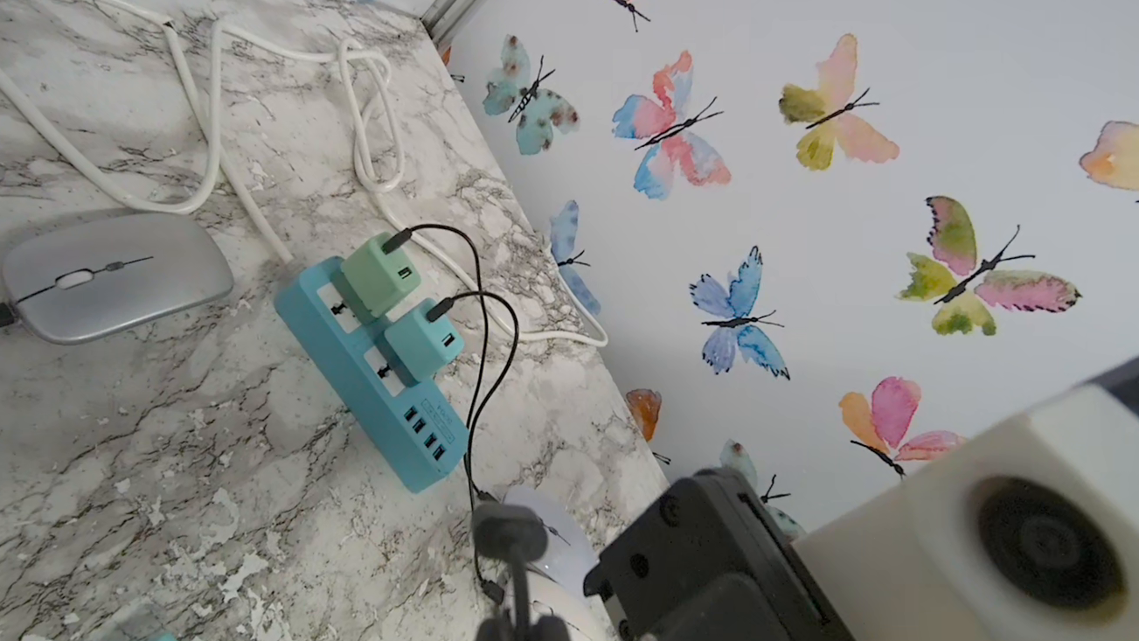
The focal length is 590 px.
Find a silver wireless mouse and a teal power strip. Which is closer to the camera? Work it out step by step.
Silver wireless mouse: at (111, 273), depth ~ 30.3 cm
Teal power strip: at (408, 419), depth ~ 39.8 cm
Depths: 30.3 < 39.8
Closer: silver wireless mouse
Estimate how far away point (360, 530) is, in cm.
36.4
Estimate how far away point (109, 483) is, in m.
0.28
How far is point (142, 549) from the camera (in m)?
0.28
